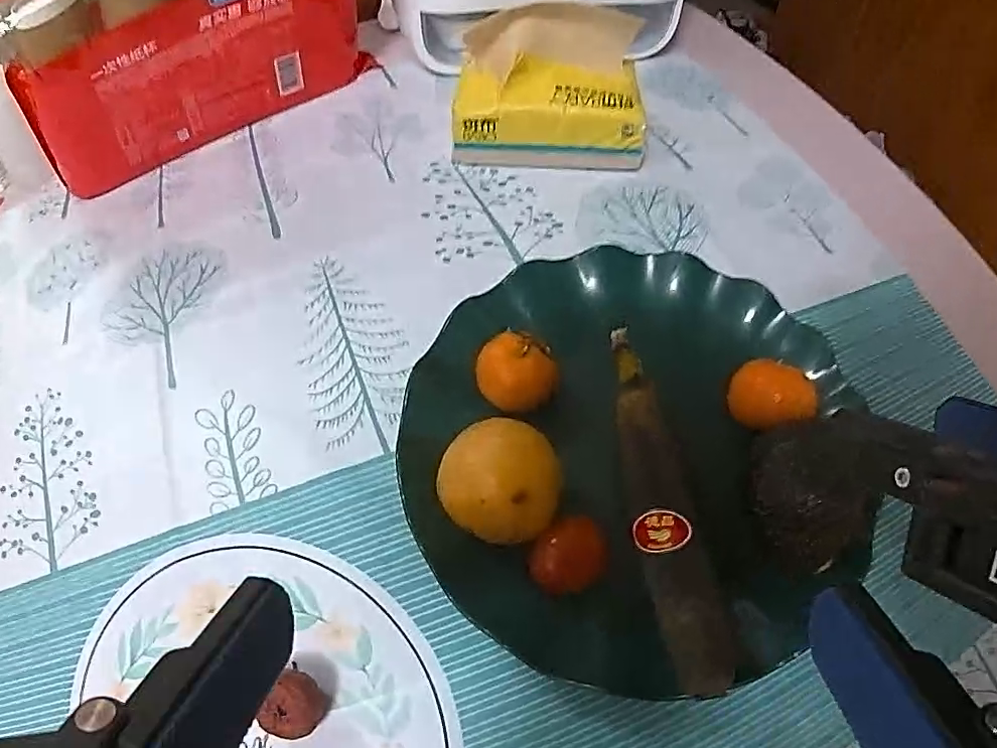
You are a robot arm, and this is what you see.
For my lab report, what is the width of the large yellow-orange fruit at (500,479) (centimeters)?
5.1 centimeters

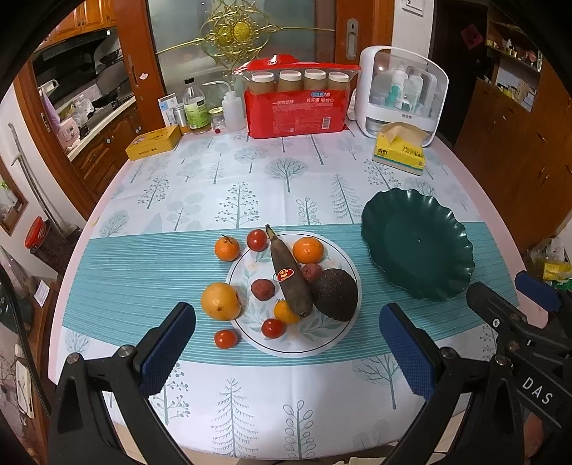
For my lab report, what is the width of the large orange at (308,249) (centimeters)?
4.5 centimeters

